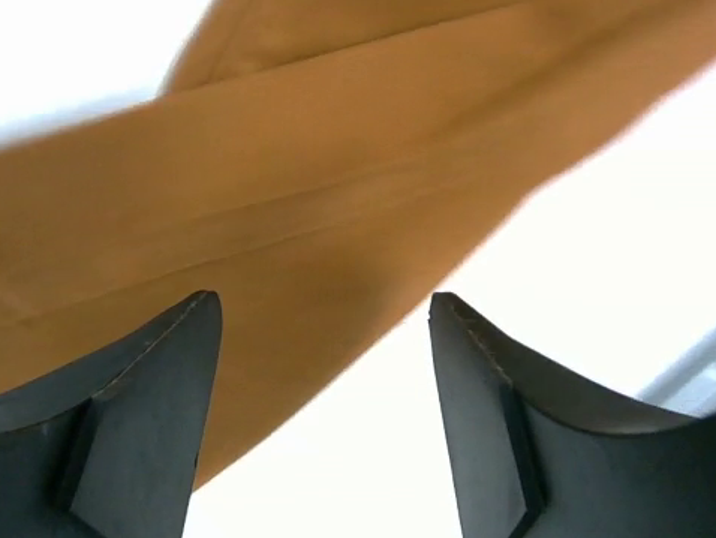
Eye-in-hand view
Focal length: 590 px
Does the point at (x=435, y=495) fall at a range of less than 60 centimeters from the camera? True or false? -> True.
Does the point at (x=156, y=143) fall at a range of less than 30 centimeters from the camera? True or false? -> True.
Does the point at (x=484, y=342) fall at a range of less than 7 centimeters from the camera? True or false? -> False.
